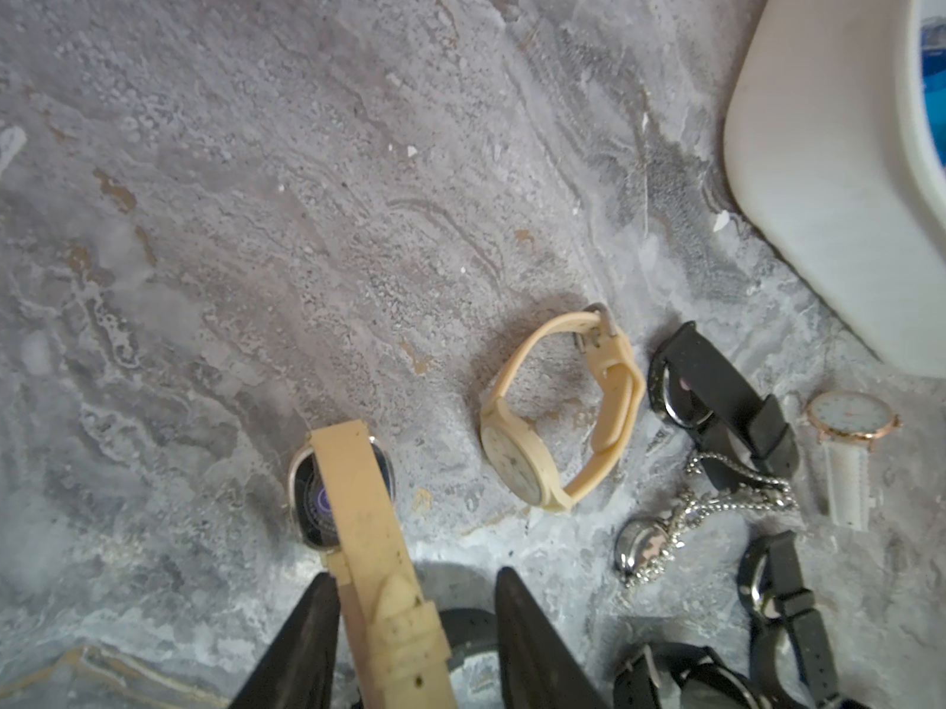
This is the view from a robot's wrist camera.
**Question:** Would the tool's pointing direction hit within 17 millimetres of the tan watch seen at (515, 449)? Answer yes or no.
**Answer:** No.

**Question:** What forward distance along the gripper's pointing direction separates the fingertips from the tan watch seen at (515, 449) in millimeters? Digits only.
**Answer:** 37

